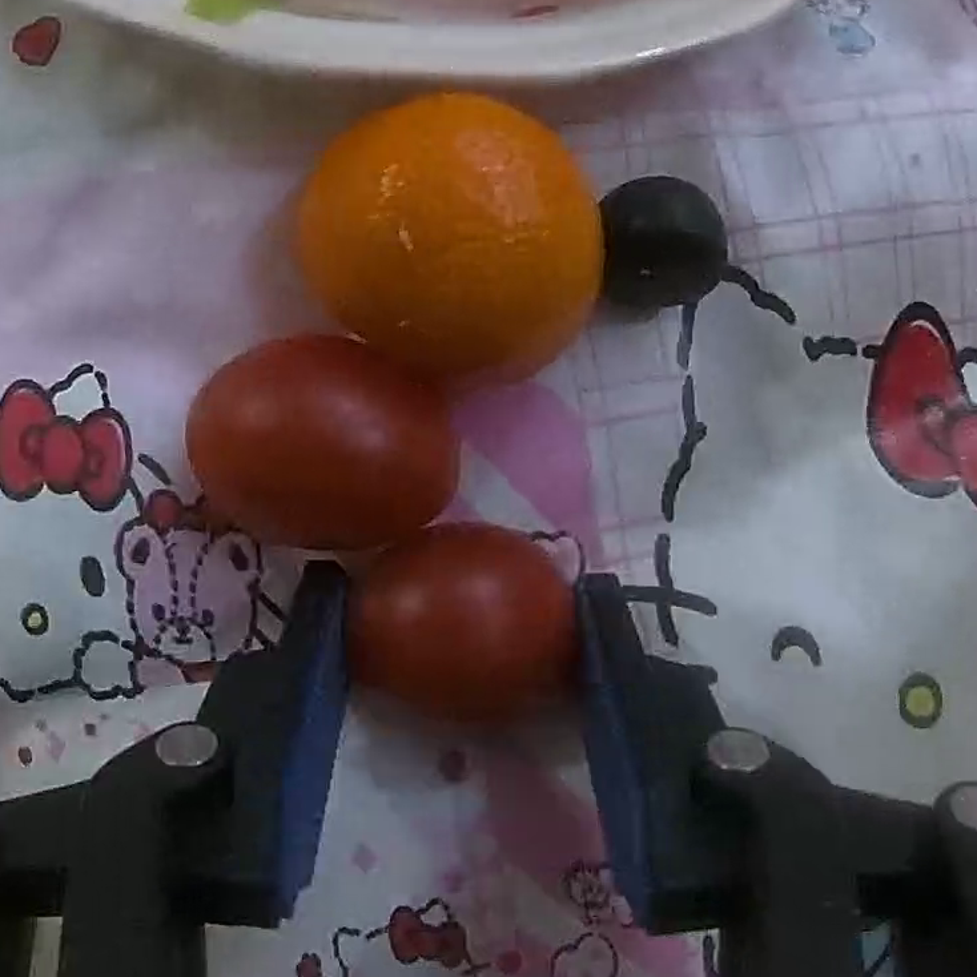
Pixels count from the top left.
After the red tomato located at x=463, y=619 and the dark grape located at x=663, y=242 trade places, the red tomato located at x=463, y=619 ends up on which side of where it started in the image, left or right?
right
Suppose someone mistakenly exchanged the positions of the red tomato located at x=463, y=619 and the dark grape located at x=663, y=242. Would the dark grape located at x=663, y=242 end up on the right or left of the red tomato located at x=463, y=619 from this camera's view?
left
